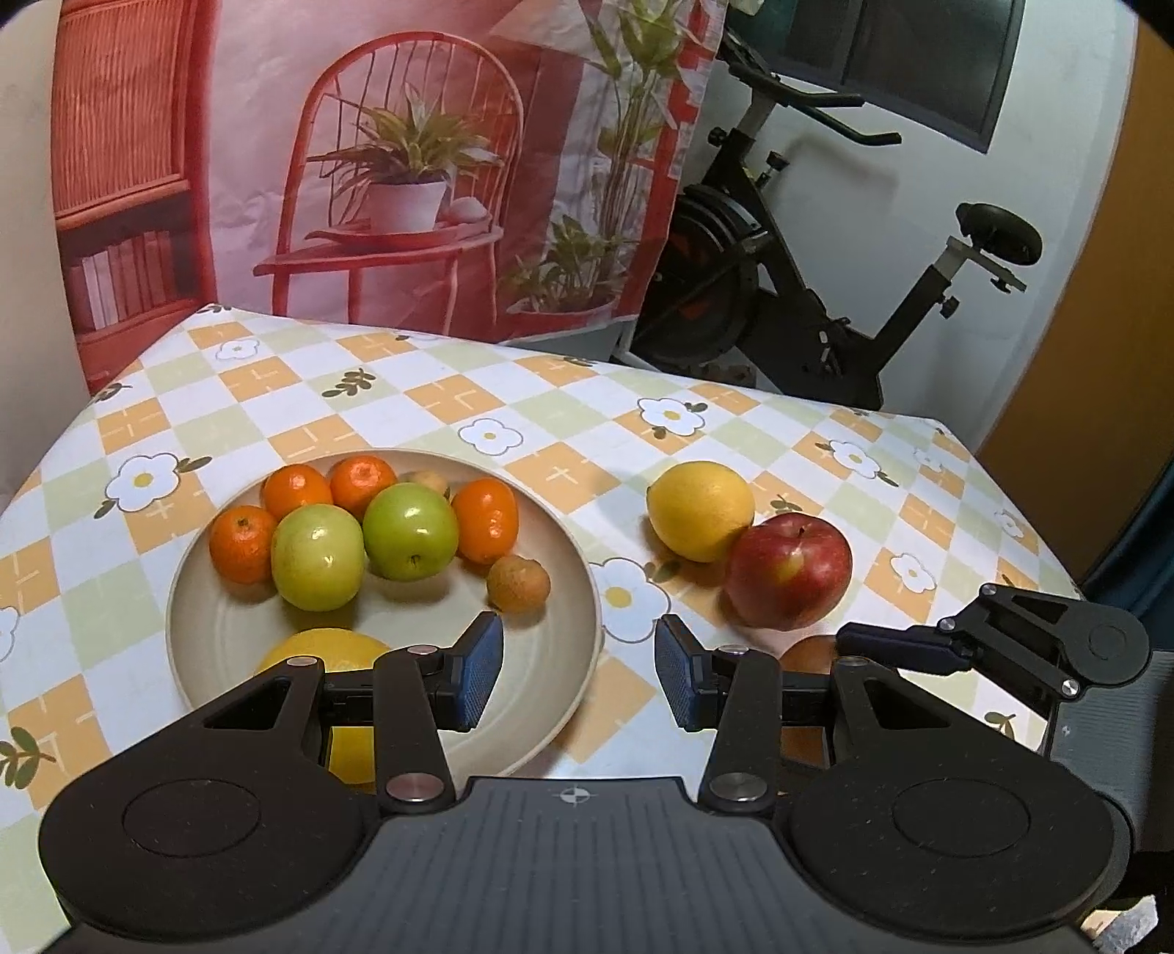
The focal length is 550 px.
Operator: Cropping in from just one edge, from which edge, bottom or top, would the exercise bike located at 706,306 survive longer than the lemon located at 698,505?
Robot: Bottom
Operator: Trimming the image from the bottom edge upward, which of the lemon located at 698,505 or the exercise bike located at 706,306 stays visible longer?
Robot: The exercise bike
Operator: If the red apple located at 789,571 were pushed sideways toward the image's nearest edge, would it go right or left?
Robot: Right
